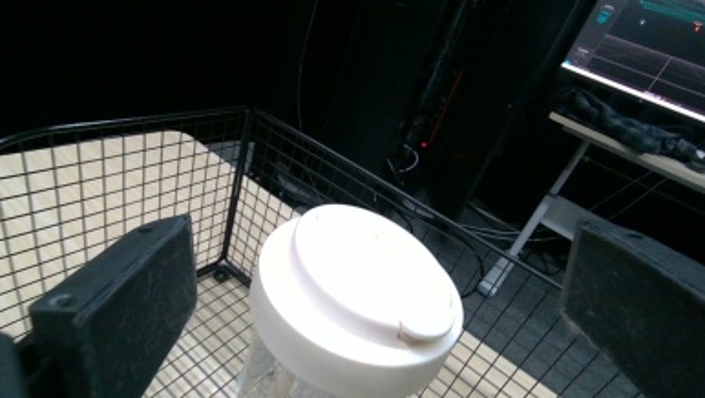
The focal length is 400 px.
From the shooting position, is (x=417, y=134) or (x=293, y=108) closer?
(x=293, y=108)

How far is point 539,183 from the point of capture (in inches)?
68.07

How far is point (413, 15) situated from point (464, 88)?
0.339 metres

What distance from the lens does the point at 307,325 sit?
0.432 feet

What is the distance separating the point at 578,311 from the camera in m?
0.087

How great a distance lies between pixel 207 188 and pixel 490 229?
1.623m

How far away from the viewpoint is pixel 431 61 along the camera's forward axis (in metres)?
1.552

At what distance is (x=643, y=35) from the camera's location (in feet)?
4.657

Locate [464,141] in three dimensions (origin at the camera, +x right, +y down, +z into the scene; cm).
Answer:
(43.4, -22.4, 155.6)

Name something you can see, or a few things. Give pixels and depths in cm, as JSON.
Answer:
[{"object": "white lid", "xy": [360, 298], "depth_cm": 13.7}]

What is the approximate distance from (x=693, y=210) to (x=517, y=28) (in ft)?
3.140

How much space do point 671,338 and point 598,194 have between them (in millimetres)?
1861

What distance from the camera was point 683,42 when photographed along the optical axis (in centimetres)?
137.4

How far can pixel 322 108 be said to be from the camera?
5.519 ft

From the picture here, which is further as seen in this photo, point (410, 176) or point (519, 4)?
point (410, 176)

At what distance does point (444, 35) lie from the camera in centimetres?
150.3

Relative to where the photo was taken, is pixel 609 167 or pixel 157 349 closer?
pixel 157 349

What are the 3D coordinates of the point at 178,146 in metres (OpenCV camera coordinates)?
(-0.243, -0.073, 0.544)
